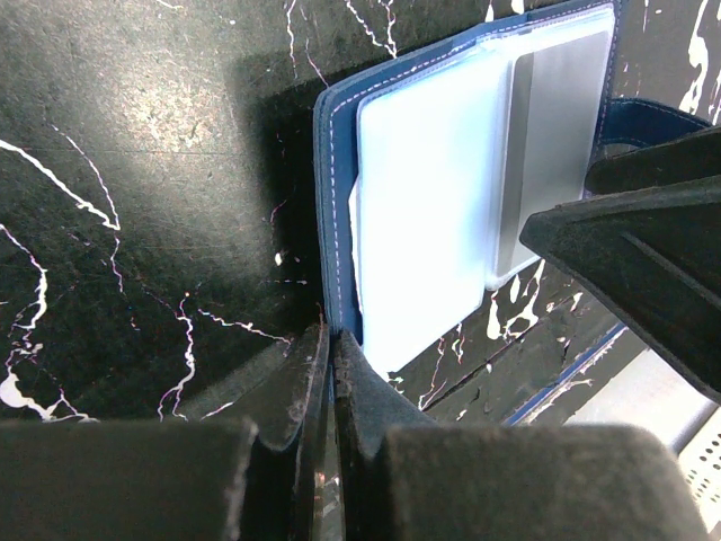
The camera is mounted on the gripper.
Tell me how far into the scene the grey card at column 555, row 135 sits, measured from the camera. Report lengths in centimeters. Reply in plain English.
From the lens, the grey card at column 555, row 135 is about 18.4cm away.
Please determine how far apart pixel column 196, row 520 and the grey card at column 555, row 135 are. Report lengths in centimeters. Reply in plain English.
The direct distance between pixel column 196, row 520 and the grey card at column 555, row 135 works out to 18.7cm.
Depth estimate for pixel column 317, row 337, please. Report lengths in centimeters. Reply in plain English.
Pixel column 317, row 337 lies at roughly 12.9cm from the camera.
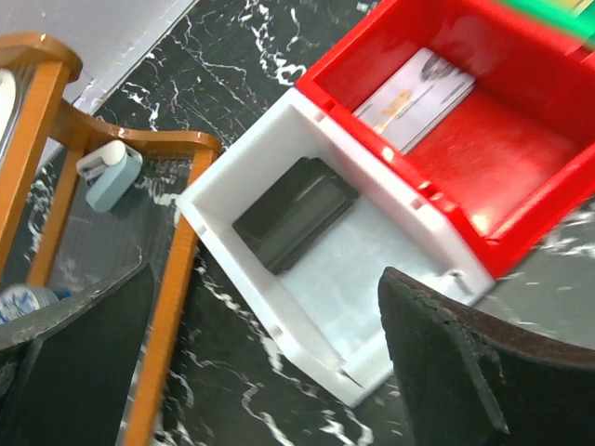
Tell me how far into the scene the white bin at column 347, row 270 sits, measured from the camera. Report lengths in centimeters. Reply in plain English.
From the lens, the white bin at column 347, row 270 is about 31.4cm away.
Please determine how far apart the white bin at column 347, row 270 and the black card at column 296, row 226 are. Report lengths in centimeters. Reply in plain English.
The direct distance between the white bin at column 347, row 270 and the black card at column 296, row 226 works out to 5.4cm.
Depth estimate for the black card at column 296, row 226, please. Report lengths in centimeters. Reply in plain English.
The black card at column 296, row 226 lies at roughly 32.7cm from the camera.
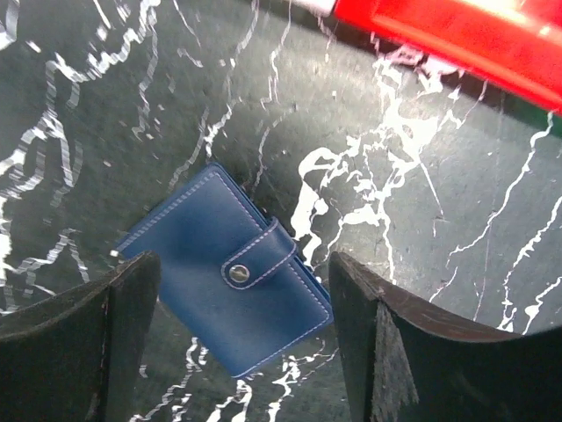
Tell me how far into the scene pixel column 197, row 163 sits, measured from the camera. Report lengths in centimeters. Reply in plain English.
From the lens, pixel column 197, row 163 is about 20.7cm away.
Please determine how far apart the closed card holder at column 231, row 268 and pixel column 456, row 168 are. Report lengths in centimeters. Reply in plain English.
The direct distance between the closed card holder at column 231, row 268 and pixel column 456, row 168 works out to 12.9cm.
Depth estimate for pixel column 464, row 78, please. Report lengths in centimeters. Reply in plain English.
Pixel column 464, row 78 lies at roughly 19.5cm from the camera.
